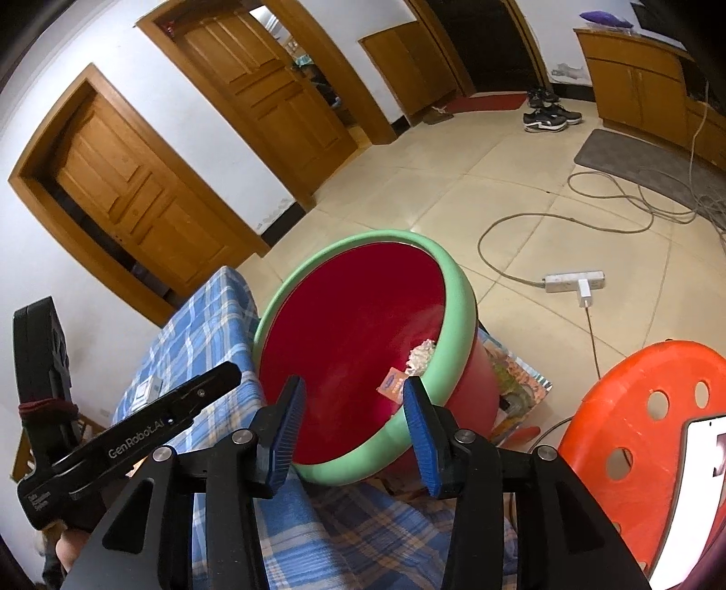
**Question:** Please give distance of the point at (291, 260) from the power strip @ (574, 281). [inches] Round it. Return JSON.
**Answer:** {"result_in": 56}

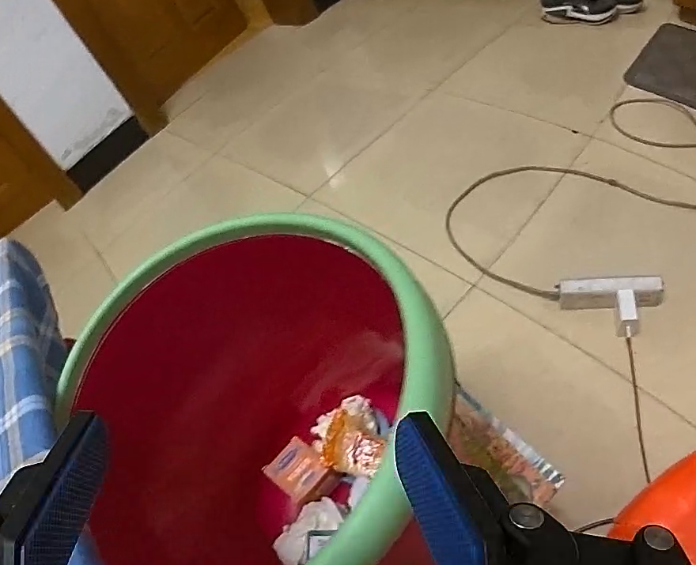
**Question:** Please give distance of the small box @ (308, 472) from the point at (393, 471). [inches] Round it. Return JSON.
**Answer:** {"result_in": 10}

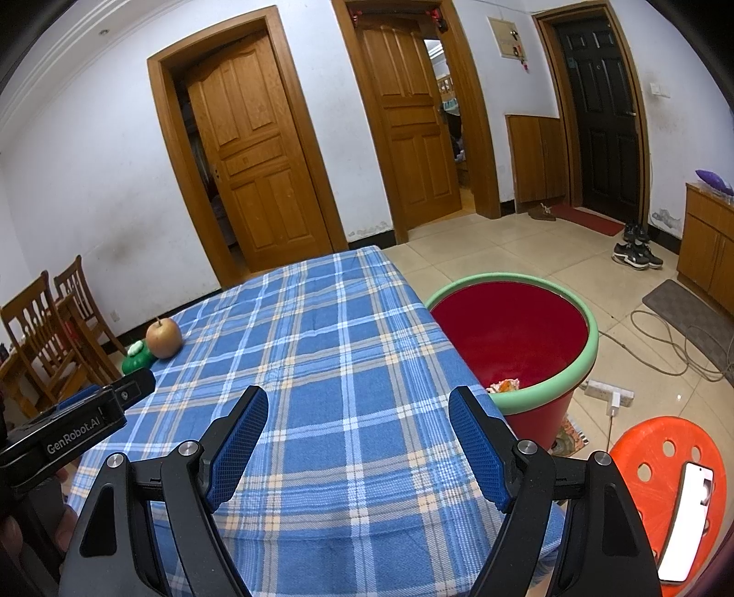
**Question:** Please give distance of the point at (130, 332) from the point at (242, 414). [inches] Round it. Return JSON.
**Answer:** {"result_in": 106}

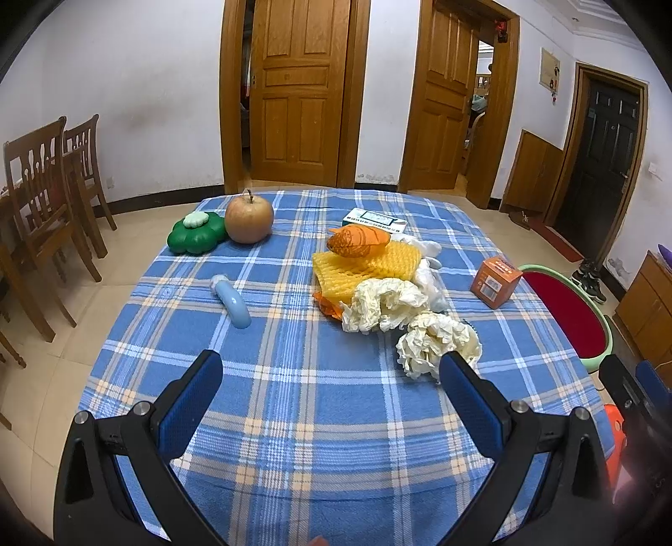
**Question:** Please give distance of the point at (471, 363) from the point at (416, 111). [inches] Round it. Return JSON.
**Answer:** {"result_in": 77}

